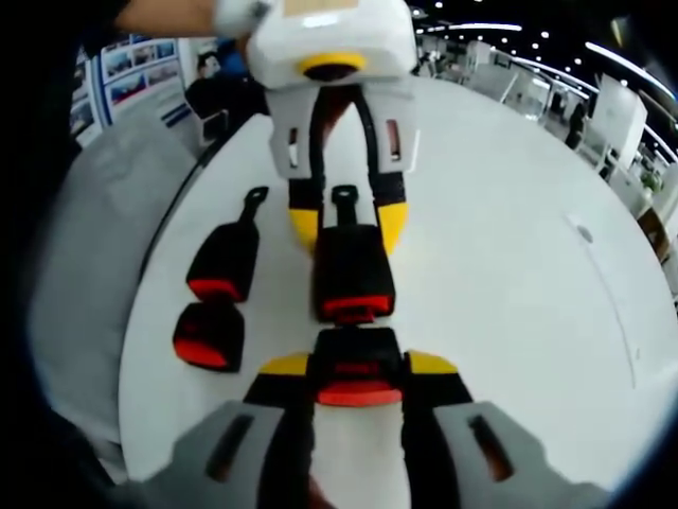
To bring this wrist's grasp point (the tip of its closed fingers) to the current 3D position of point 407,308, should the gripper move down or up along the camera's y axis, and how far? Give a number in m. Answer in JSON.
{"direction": "up", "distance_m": 0.025}

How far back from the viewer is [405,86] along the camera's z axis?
9.6cm

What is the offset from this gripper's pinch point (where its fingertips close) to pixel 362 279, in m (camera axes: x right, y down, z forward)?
(0.005, -0.048, 0.011)

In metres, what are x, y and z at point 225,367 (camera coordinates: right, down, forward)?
(-0.079, 0.071, 0.116)

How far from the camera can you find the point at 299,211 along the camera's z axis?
0.494 feet

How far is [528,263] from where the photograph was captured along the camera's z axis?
17.5 cm

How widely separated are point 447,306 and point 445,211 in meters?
0.112

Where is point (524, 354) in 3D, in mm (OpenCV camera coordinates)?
(139, 77, 122)

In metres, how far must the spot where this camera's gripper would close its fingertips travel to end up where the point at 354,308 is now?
0.032

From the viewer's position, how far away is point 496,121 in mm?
491

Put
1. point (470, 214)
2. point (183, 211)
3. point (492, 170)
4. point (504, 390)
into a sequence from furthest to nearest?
1. point (492, 170)
2. point (183, 211)
3. point (470, 214)
4. point (504, 390)

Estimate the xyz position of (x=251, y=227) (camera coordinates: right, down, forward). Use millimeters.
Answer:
(-85, -26, 185)

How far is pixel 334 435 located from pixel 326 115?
0.204 meters

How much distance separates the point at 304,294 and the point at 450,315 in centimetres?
11.2

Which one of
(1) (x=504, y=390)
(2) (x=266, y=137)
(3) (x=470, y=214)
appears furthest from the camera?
(2) (x=266, y=137)

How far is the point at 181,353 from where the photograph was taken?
0.111 m

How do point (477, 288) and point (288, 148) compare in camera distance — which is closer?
point (288, 148)

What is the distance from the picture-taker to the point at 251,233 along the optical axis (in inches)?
7.10

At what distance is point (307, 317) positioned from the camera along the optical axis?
15.5 cm

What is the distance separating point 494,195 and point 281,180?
0.280 m

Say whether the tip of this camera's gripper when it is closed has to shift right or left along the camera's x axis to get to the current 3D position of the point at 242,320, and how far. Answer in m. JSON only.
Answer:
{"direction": "left", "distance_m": 0.080}

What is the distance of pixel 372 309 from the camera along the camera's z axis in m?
0.137

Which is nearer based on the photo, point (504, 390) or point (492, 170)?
point (504, 390)

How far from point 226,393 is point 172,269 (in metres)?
0.147

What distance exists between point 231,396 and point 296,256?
126 millimetres

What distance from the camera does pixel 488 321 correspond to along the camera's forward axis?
144 millimetres

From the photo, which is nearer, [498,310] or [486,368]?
[486,368]
